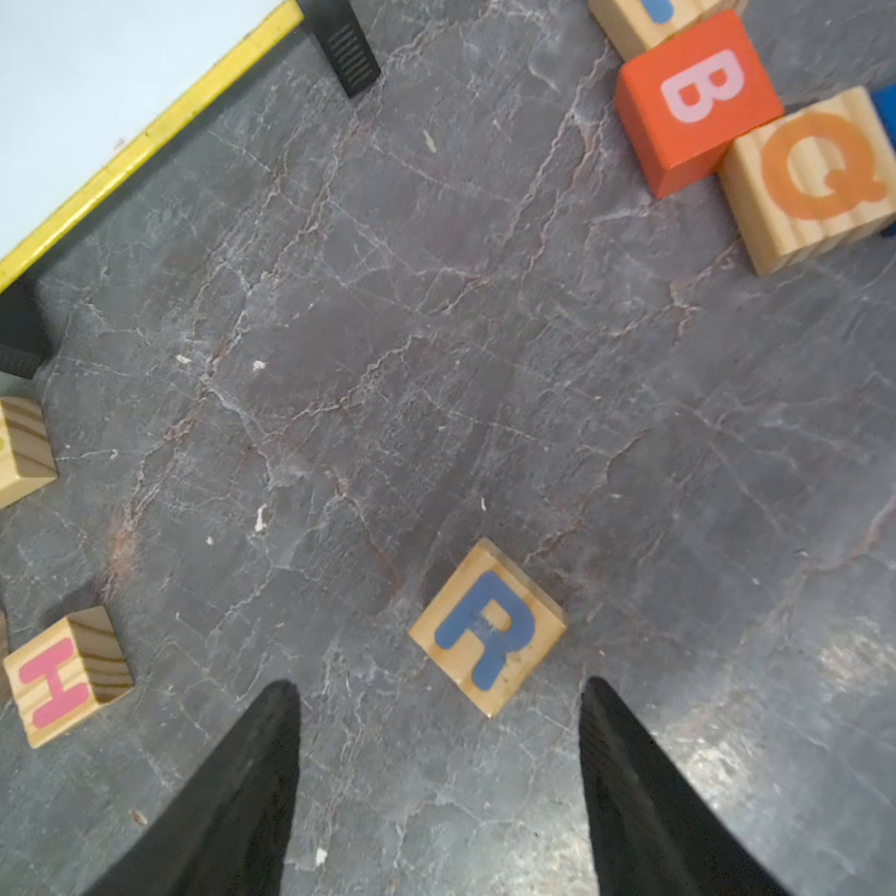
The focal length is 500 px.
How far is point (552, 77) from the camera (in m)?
0.15
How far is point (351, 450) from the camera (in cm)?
15.8
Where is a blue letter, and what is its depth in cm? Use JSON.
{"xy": [489, 589], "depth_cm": 13.1}
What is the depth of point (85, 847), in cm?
17.2
